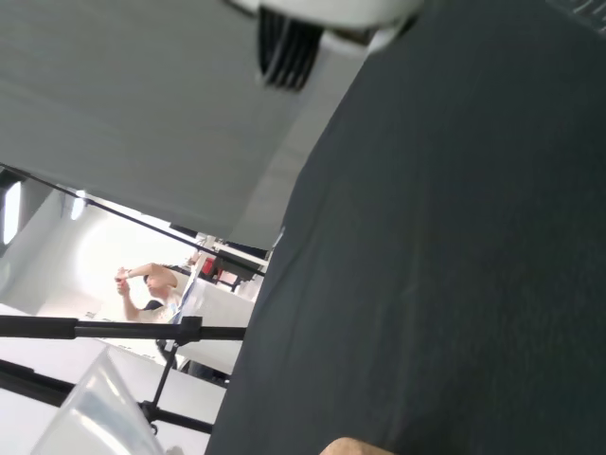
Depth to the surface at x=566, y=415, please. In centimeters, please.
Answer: 16.0
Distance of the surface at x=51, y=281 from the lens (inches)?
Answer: 233.4
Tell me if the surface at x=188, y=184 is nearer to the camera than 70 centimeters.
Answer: no
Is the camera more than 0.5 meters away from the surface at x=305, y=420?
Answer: no
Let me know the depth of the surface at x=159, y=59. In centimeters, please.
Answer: 117.5
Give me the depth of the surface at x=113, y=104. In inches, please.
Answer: 51.5
